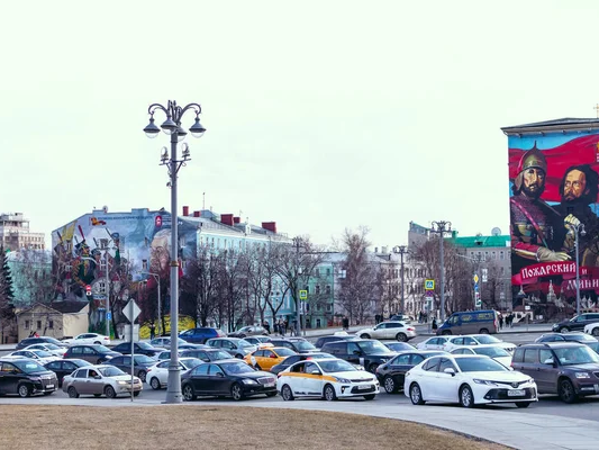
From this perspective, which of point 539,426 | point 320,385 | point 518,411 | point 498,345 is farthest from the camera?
point 498,345

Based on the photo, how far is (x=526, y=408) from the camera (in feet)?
78.8

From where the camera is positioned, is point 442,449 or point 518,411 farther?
point 518,411

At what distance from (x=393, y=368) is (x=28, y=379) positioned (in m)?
14.2

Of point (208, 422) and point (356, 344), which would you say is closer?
point (208, 422)

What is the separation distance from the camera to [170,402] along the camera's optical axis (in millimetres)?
28262

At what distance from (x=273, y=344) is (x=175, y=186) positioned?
2129 centimetres

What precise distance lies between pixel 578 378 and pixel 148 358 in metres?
21.8

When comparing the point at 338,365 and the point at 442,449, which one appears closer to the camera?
the point at 442,449

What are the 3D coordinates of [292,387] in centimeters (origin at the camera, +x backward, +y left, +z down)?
(-2915, 20, 493)

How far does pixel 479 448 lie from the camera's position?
602 inches

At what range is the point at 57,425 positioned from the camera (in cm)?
1995

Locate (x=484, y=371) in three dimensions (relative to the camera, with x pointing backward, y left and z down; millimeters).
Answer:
(-24402, -4723, 3736)

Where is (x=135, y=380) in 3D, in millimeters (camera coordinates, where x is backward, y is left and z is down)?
(-34966, 5956, 5652)

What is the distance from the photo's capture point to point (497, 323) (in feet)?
205

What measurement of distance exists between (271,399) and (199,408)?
6.42 metres

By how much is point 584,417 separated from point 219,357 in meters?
21.4

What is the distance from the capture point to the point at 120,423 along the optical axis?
2012 centimetres

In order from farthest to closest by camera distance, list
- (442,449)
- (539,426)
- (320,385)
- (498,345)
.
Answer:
(498,345)
(320,385)
(539,426)
(442,449)

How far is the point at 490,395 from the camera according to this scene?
932 inches

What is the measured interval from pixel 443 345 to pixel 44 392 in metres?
16.9

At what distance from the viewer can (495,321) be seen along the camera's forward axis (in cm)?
6241

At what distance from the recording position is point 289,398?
29320 millimetres
